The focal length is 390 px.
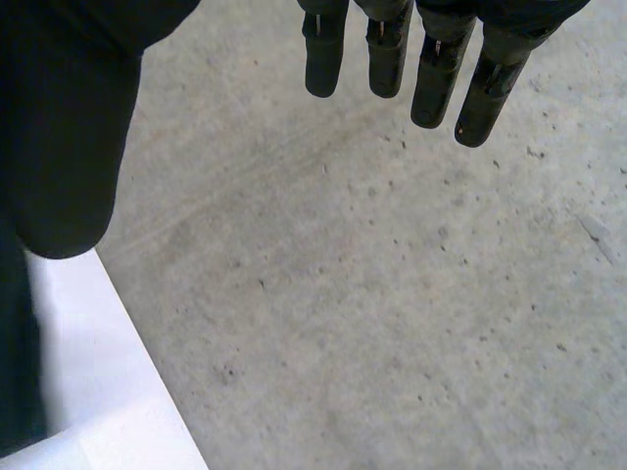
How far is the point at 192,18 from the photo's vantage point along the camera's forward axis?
0.558m

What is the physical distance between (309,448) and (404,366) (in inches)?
5.99

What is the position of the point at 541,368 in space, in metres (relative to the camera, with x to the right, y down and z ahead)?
(0.283, 0.168, 0.468)

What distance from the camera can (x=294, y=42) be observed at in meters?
0.548

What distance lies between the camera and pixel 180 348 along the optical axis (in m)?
0.488

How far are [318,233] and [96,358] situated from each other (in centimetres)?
28.7

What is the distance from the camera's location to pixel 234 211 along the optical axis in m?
0.513

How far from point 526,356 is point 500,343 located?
0.035 meters

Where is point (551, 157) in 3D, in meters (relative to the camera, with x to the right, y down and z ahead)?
(0.321, -0.100, 0.510)

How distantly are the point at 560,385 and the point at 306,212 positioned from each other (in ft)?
1.239

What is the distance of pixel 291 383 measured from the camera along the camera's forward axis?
1.564 ft

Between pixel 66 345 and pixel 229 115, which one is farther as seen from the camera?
pixel 229 115

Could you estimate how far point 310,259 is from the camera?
0.499 meters

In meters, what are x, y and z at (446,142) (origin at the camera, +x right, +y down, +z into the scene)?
(0.183, -0.120, 0.518)

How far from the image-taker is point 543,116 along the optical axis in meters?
0.519

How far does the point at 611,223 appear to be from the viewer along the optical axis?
0.493 meters

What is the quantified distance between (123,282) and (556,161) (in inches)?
23.38

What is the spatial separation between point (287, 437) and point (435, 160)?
400mm

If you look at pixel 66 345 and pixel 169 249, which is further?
pixel 169 249

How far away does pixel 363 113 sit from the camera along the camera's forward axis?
0.528m
